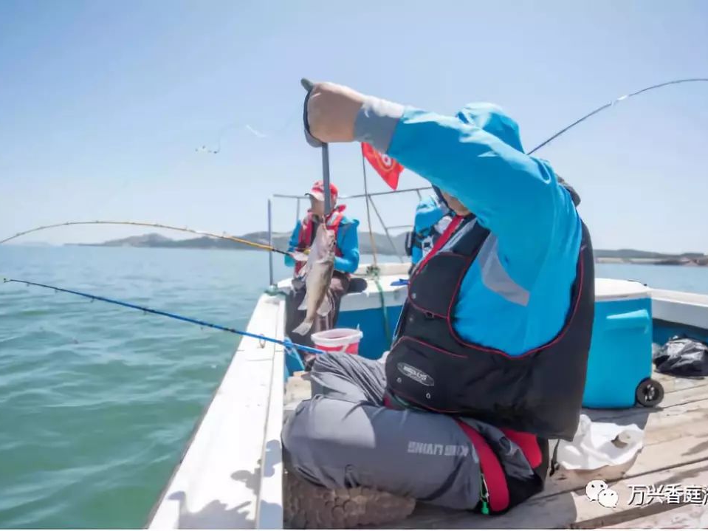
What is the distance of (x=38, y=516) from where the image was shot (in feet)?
11.2

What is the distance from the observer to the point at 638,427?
2.59 metres

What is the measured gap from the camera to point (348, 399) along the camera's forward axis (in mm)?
1797

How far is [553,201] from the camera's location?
1.22 meters

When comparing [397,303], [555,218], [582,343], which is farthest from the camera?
[397,303]

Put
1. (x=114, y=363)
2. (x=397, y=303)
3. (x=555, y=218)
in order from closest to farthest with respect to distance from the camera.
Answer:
(x=555, y=218)
(x=397, y=303)
(x=114, y=363)

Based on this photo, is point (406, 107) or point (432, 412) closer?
point (406, 107)

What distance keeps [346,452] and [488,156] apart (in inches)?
42.4

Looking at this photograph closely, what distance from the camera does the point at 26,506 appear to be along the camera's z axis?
350 centimetres

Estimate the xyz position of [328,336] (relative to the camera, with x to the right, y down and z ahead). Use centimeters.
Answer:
(-22, 62, 382)

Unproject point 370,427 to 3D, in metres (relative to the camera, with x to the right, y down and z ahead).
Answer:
(0.06, 0.57, 1.55)

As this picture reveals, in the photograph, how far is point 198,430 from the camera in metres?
2.06

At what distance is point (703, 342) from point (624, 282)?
1.39 metres

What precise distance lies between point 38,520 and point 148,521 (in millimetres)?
2705

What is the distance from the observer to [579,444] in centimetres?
205

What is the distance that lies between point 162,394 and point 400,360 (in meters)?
5.35

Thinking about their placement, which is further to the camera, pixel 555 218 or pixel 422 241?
pixel 422 241

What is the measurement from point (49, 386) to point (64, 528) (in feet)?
11.3

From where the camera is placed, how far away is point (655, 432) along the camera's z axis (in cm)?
253

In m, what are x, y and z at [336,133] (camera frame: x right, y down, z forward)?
(-0.05, -0.40, 1.34)

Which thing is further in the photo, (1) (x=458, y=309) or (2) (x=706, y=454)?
(2) (x=706, y=454)

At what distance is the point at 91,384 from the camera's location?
6.36 m

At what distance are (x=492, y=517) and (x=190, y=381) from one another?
19.7ft
